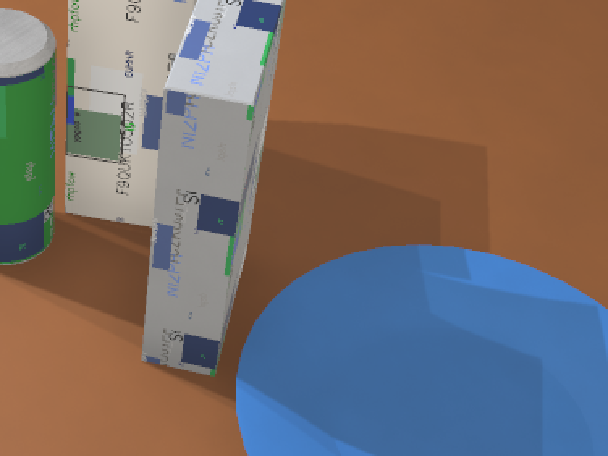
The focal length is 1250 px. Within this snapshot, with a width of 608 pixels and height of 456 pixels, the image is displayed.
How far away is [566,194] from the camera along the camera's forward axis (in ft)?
2.503

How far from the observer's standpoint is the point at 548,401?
0.640 m

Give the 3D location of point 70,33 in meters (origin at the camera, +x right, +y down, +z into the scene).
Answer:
(-0.115, -0.096, 0.606)

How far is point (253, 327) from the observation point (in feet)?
2.060

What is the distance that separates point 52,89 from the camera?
59.7 centimetres

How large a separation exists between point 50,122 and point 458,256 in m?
0.232

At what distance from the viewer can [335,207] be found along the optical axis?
2.382ft

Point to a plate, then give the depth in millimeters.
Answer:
(466, 421), 623 millimeters

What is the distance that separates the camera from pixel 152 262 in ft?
1.885

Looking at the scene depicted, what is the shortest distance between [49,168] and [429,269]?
210 millimetres

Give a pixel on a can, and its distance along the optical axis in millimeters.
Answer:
[2, 133], 588 millimeters

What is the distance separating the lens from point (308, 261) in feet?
2.269

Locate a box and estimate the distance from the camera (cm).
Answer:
[209, 167], 53.0 cm

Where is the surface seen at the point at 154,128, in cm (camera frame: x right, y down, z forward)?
(-7.7, -5.2, 64.3)

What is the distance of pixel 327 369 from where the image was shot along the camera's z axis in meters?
0.630
